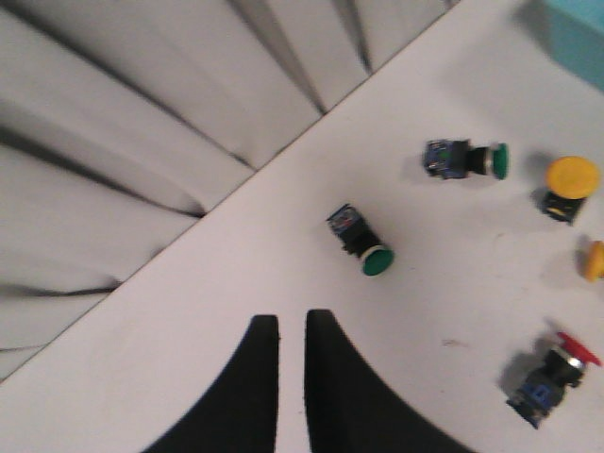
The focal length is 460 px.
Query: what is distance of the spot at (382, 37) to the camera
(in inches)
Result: 21.5
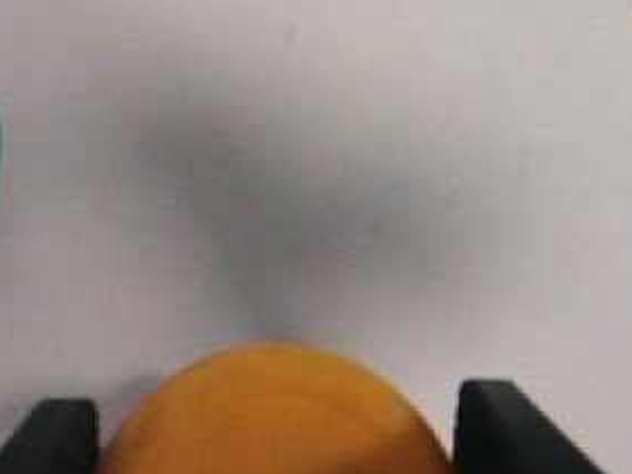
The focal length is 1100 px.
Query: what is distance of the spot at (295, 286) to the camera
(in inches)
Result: 7.9
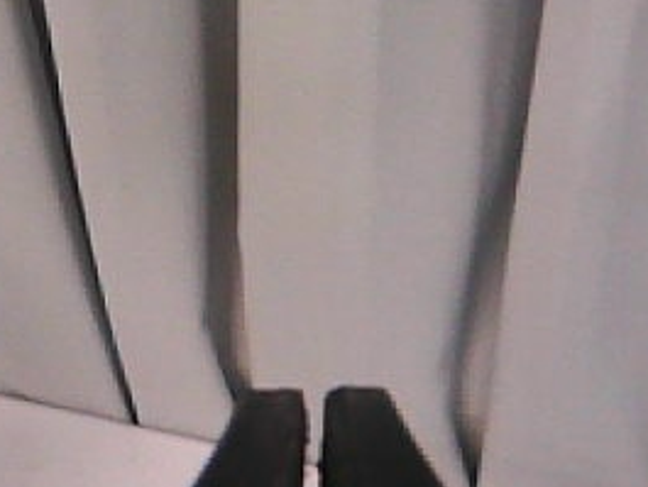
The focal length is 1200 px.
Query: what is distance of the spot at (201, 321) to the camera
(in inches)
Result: 25.3
